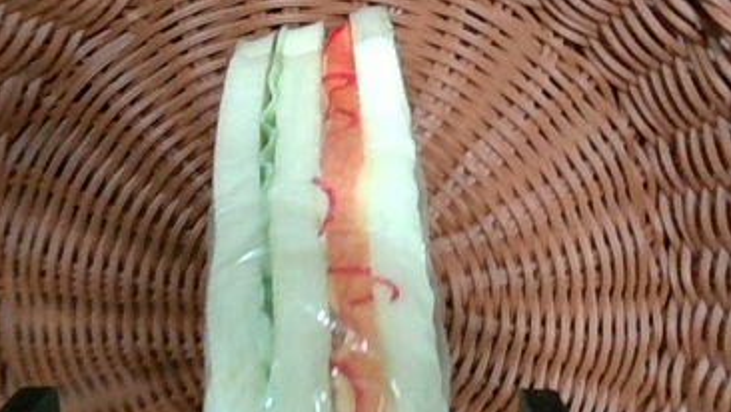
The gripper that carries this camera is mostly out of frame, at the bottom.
finger alignment to the basket at pixel 648,123	right 10.3 cm and up 4.8 cm
the sandwich at pixel 330,365 separation from fingertips	1.4 cm
the basket at pixel 648,123 distance along gripper axis	8.3 cm
